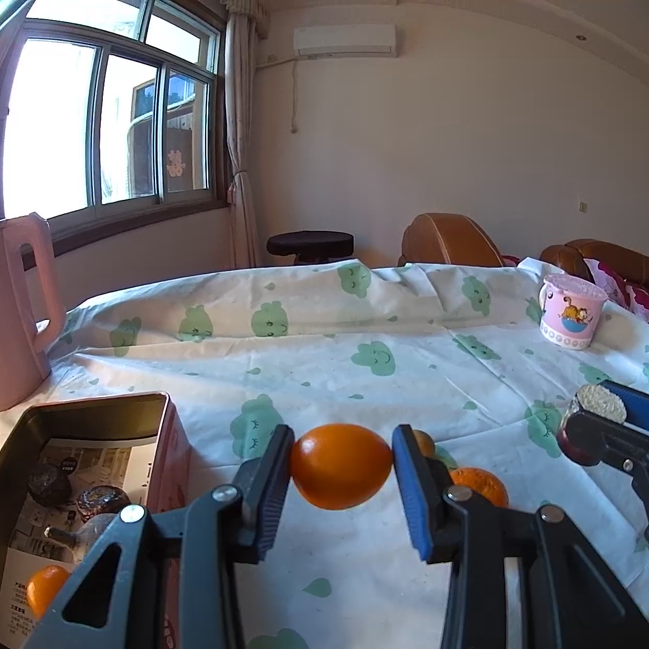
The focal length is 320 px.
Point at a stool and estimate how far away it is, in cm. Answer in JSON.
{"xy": [312, 246], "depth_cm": 190.4}
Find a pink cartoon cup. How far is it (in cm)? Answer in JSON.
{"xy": [571, 302], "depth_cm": 32.7}
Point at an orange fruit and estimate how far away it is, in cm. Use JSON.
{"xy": [341, 465], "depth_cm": 10.0}
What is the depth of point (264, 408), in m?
0.25
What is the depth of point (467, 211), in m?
2.15
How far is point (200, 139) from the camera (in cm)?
167.6
